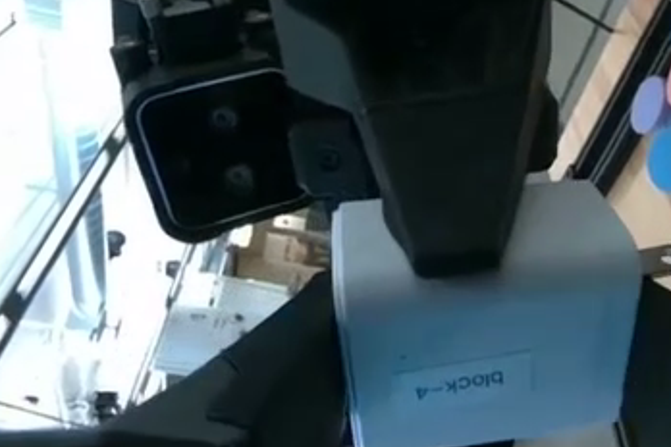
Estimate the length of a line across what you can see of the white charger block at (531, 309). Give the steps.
Real span: about 4.2 cm
Endpoints: (341, 334), (639, 296)
Apparent span = sqrt((639 - 341)^2 + (334 - 296)^2) = 300 px
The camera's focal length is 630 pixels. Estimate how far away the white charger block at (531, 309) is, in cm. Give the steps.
Depth = focal length * real span / apparent span = 630 * 4.2 / 300 = 8.8 cm
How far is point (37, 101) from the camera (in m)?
3.86
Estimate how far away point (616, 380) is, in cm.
9.3
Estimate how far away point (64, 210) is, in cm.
325.2
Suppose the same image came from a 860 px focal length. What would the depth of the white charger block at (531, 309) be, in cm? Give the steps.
Depth = focal length * real span / apparent span = 860 * 4.2 / 300 = 12.0 cm
